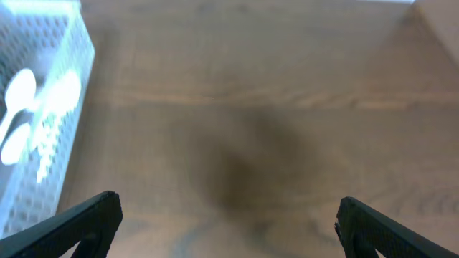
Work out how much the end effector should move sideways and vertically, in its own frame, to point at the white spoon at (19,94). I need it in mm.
Left by 308 millimeters, down by 25 millimeters.

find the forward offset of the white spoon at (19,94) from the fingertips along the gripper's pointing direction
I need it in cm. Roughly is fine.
About 26 centimeters.

